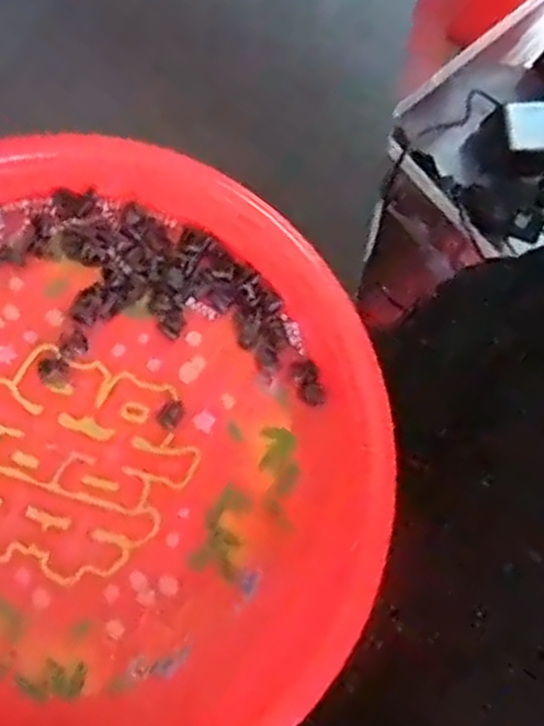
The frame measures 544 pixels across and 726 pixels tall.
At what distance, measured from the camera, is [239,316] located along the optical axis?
355 millimetres

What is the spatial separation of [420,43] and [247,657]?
3.326 ft

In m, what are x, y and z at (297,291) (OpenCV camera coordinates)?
(0.010, -0.029, 0.350)

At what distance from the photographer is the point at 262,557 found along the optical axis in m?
0.345

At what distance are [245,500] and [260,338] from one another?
6.3 centimetres

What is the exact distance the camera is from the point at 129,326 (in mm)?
351

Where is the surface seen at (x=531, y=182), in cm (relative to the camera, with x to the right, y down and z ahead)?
(24.9, -17.5, 86.7)

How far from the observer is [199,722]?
327 millimetres

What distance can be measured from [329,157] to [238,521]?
529mm

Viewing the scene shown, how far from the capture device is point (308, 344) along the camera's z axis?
35.4cm

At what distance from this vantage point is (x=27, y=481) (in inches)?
13.39

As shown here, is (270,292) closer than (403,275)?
Yes

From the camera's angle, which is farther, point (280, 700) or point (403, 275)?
point (403, 275)

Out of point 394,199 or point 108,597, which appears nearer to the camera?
point 108,597

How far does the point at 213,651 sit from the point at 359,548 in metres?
0.065

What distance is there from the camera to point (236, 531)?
13.63 inches

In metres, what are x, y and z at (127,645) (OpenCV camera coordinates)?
(-0.054, 0.103, 0.336)

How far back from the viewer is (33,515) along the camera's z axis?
1.110ft

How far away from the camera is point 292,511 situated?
0.348m

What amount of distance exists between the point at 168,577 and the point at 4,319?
0.118m

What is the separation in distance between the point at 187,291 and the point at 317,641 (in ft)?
0.453
